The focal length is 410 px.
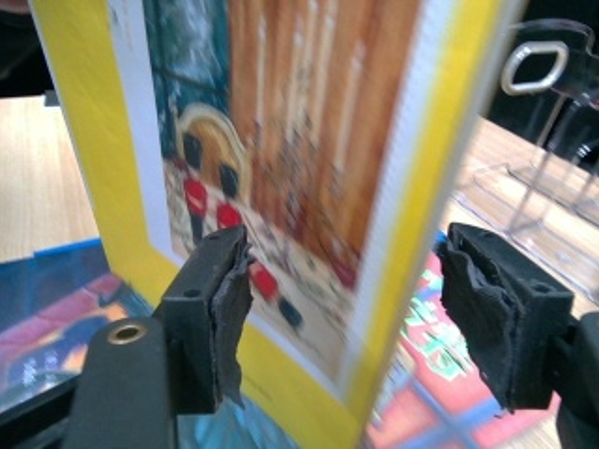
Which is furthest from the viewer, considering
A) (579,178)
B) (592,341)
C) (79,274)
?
(579,178)

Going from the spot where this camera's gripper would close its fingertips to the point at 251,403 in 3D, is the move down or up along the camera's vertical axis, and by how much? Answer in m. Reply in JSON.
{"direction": "down", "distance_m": 0.063}

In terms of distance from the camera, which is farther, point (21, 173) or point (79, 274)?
point (21, 173)

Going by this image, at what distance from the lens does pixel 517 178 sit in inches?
16.62

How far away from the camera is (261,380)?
0.150 meters

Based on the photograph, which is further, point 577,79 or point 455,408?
point 577,79

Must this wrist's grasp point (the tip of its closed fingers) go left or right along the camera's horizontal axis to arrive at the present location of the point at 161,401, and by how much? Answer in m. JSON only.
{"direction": "left", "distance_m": 0.030}

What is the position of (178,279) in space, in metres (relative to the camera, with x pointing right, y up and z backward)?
(-0.022, -0.010, -0.076)

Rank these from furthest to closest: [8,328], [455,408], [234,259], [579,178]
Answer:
[579,178] > [8,328] > [455,408] > [234,259]

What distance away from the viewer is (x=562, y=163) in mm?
302

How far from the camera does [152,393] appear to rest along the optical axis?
2.12 inches

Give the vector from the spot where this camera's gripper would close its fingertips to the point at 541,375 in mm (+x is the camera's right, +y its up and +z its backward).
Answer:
(31, -21, 41)

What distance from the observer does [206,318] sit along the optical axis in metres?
0.070

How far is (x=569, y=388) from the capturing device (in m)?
0.064

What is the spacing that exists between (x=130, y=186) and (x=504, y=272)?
14.5 cm

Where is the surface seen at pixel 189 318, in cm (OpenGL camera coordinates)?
(-1.9, -1.6, -7.0)

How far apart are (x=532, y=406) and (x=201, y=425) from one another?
4.62 inches

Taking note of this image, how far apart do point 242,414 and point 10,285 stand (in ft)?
0.420

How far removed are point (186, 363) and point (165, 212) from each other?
3.79 inches

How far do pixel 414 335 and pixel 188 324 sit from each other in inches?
5.19

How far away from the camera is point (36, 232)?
294mm

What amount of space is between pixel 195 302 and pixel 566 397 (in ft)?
0.209

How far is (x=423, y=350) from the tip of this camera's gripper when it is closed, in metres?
0.085

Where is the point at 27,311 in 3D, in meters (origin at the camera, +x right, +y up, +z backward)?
(-0.120, -0.039, -0.183)

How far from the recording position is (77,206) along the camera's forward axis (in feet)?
1.058

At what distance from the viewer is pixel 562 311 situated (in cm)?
6.8

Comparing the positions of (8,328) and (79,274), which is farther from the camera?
(79,274)
